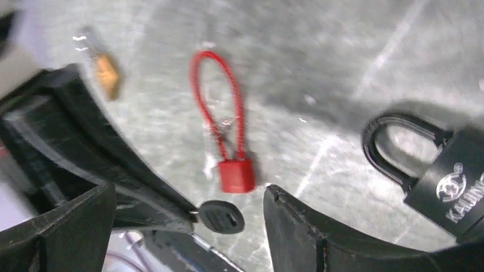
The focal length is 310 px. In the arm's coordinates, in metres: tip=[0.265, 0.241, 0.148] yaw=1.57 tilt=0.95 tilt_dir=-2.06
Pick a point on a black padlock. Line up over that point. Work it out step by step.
Black padlock: at (455, 194)
Where the gripper would land: (338, 123)
Error right in the picture ≈ 0.080 m
Error up in the picture ≈ -0.007 m
Picture right, in the arm's axes = (cos(yaw), sin(yaw)) = (cos(1.57), sin(1.57)) = (0.001, 1.000)
Picture up, in the arm's axes = (-sin(yaw), cos(yaw)) = (-1.000, 0.001)
Move = error right * picture right + error up * picture up = 0.080 * (0.001, 1.000) + (-0.007) * (-1.000, 0.001) = (0.007, 0.080) m
Target = tip + move = (0.265, 0.241) + (0.007, 0.080) = (0.272, 0.321) m
Length of the move = sqrt(0.007^2 + 0.080^2) = 0.080 m
Lined up before the move (within 0.02 m)? 0.080 >= 0.02, so no
